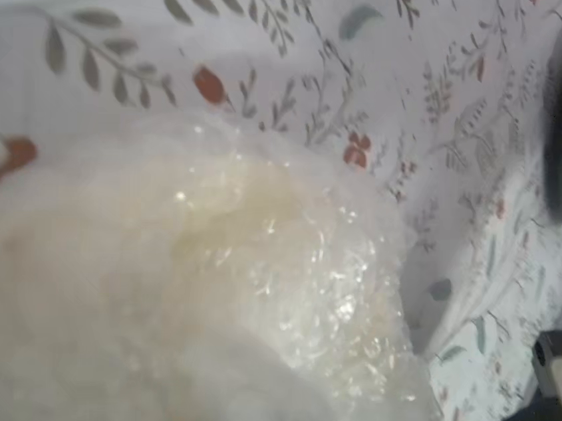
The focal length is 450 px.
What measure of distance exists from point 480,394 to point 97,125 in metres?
0.272

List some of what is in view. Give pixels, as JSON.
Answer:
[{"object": "crinkled bubble wrap", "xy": [197, 291]}]

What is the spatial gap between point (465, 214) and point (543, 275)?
16.1cm

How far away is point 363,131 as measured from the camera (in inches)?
6.51

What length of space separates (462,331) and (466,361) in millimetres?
22

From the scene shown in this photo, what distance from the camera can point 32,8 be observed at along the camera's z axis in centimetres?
8.3

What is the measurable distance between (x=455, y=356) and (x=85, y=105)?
224 mm

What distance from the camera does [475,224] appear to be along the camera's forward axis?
0.799 feet

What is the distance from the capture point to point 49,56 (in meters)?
0.087

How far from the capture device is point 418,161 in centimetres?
19.6

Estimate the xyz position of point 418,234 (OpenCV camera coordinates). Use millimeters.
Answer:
(63, 10, 203)

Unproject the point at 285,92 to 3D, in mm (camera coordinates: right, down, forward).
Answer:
(1, -34, 135)

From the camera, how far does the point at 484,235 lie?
0.832ft

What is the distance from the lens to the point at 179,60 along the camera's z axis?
0.351ft

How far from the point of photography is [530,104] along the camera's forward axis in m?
0.277
